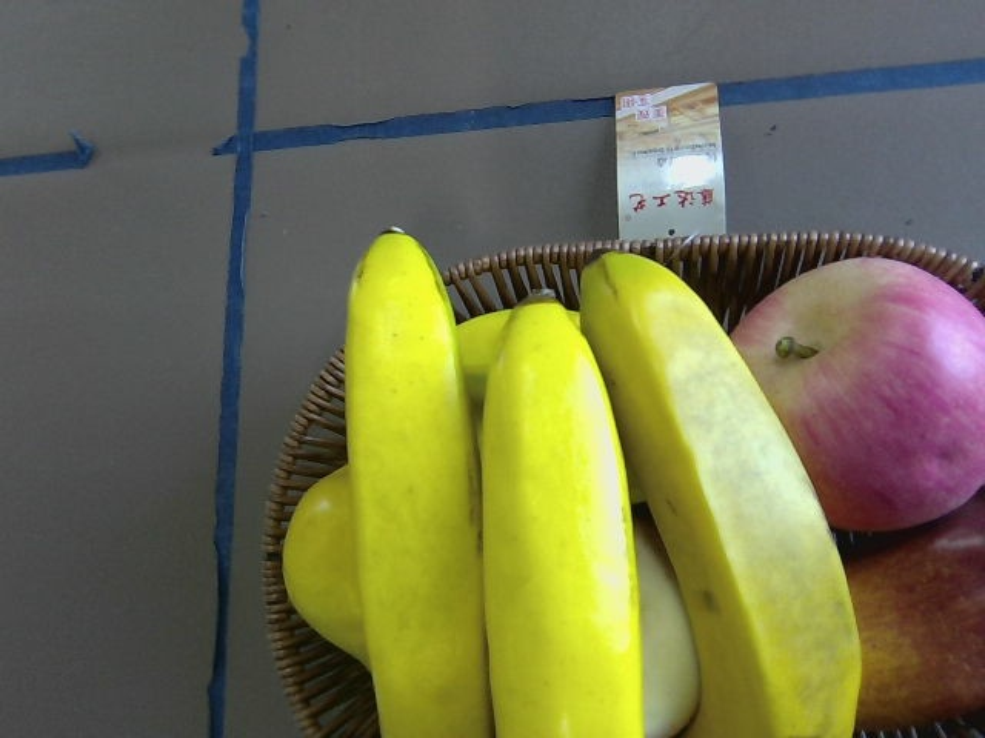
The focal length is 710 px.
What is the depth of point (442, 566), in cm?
19.5
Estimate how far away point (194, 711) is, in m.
0.323
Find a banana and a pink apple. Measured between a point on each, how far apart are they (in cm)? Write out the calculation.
Banana: at (724, 480), depth: about 18.9 cm
Pink apple: at (873, 391), depth: about 19.3 cm
Offset across the image: about 4.8 cm
Depth offset = 19.3 - 18.9 = 0.4 cm
Straight-line distance = sqrt(offset across the image^2 + depth offset^2) = sqrt(4.8^2 + 0.4^2) = 4.8 cm
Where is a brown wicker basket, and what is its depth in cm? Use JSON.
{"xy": [730, 269], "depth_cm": 25.6}
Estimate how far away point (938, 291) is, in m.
0.203
